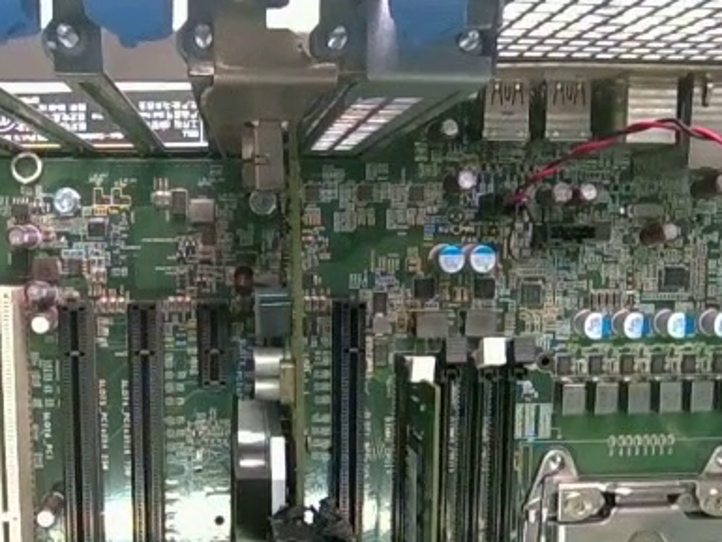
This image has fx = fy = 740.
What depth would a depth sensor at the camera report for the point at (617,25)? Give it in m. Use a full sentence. The point at (617,25) lies at roughly 0.169 m from the camera.
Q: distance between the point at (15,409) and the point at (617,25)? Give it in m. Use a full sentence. Measured point to point, the point at (15,409) and the point at (617,25) are 0.184 m apart.
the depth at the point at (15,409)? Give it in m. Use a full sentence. The point at (15,409) sits 0.203 m from the camera.
